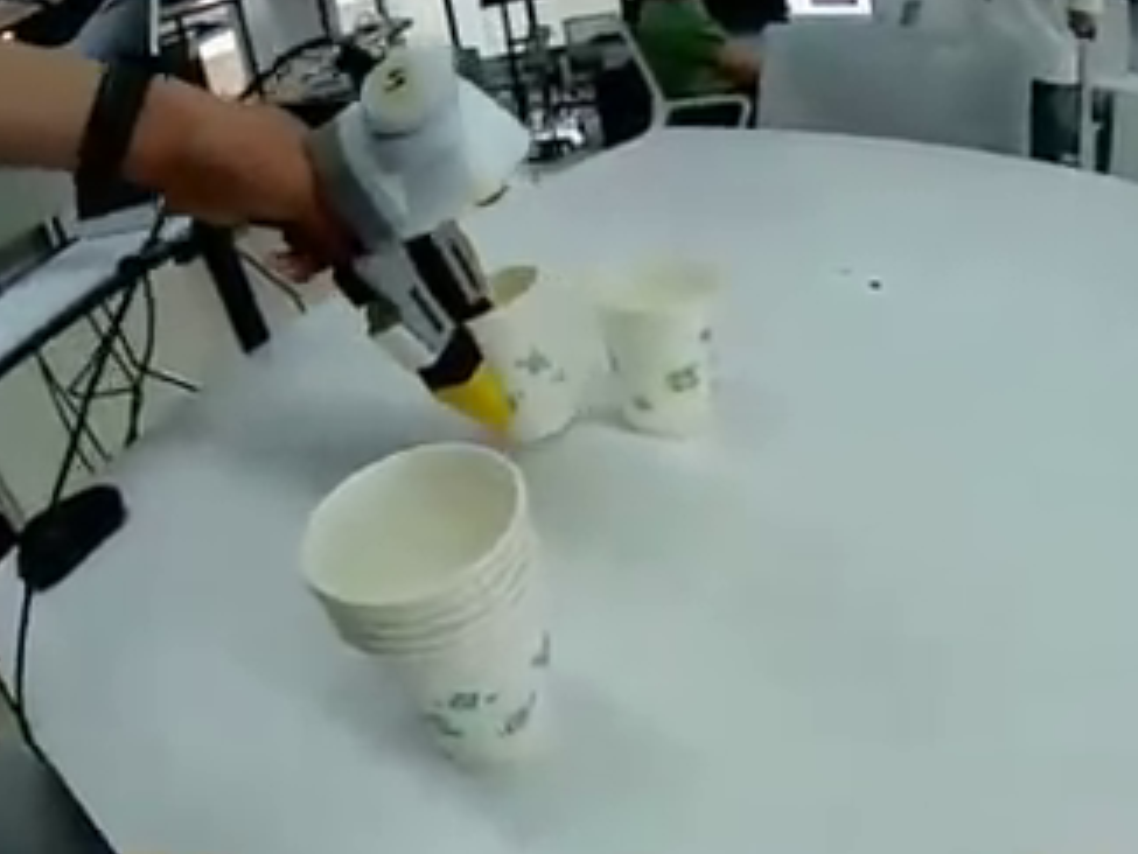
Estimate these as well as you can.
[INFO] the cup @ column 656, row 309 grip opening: 5 cm
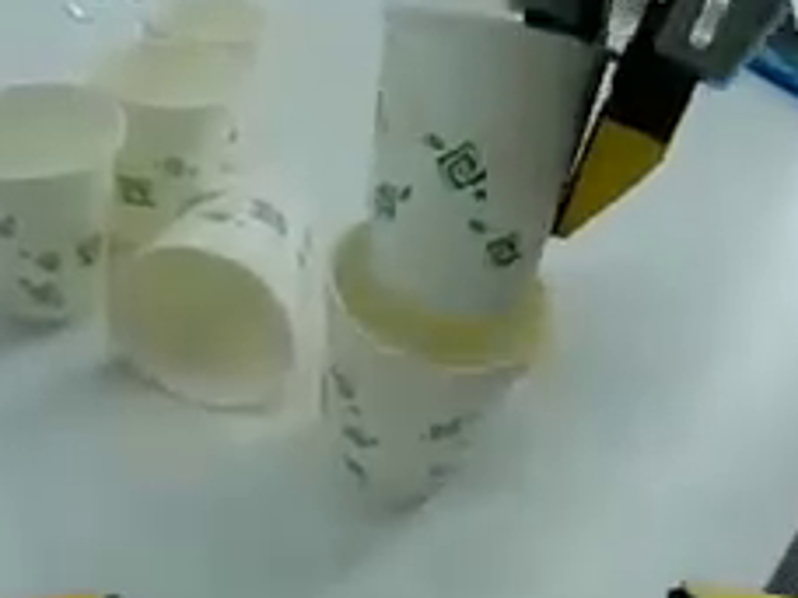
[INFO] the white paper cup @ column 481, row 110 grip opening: 5 cm
